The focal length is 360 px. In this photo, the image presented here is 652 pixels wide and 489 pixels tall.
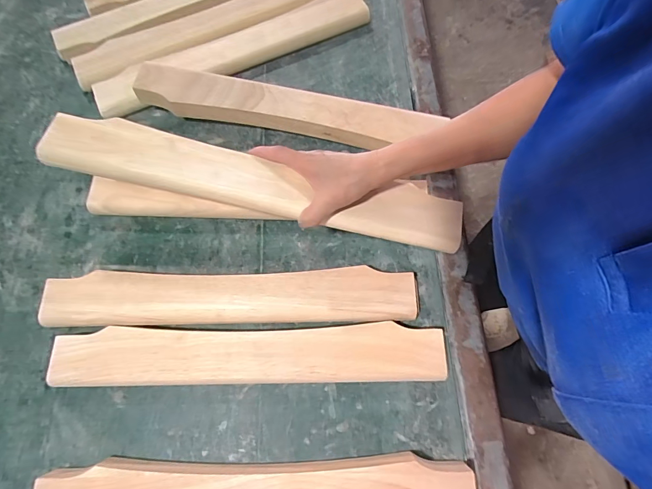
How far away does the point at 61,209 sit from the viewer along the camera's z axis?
1.795ft

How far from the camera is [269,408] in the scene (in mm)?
455

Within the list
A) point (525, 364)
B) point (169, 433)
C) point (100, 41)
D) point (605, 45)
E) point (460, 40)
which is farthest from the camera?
point (460, 40)

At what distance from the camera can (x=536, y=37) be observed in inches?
60.87

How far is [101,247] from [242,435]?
0.33 m

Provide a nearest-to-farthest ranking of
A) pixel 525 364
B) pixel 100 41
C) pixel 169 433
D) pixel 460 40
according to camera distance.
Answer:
pixel 169 433
pixel 525 364
pixel 100 41
pixel 460 40

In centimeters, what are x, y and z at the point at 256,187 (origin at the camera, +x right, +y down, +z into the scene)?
(-8.0, -6.6, 41.8)

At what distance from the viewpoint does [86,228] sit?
53.8 cm

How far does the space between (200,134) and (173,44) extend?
0.569 feet

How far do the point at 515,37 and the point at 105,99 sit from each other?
165.1 centimetres

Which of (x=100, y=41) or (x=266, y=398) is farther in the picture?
(x=100, y=41)

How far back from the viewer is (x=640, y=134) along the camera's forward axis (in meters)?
0.17

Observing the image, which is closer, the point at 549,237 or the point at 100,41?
the point at 549,237

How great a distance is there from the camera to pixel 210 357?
44.7 centimetres

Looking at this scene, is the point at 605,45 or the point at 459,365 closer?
the point at 605,45

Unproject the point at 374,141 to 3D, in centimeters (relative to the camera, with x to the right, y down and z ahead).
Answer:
(7.4, -15.7, 55.3)

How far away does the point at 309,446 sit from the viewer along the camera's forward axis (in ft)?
1.44

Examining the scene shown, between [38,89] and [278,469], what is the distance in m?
0.71

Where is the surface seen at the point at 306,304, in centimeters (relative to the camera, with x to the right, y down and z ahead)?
(-2.6, 7.8, 46.8)

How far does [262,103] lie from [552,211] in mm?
455

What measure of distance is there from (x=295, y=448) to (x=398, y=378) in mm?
152

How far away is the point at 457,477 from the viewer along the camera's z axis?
0.40 meters

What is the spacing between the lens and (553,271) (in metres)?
0.21
